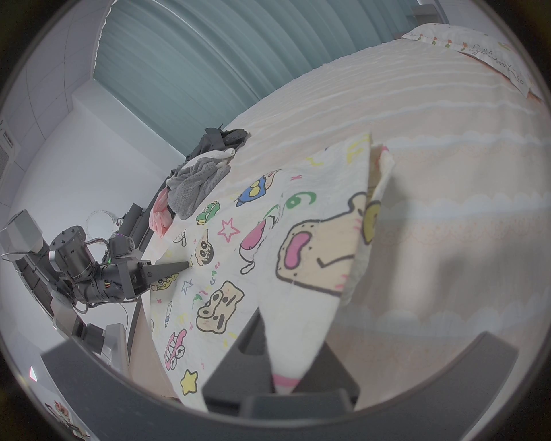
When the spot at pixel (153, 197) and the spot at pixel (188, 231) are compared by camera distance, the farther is the spot at pixel (153, 197).
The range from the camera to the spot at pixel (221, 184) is 14.0 inches.
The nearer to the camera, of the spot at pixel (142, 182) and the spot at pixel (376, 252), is the spot at pixel (376, 252).
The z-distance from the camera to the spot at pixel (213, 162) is 15.2 inches.
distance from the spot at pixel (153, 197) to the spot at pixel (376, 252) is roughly 101.1 inches
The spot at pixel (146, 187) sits 69.7 inches from the camera.
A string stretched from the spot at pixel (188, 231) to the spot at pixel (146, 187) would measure 95.3 inches.
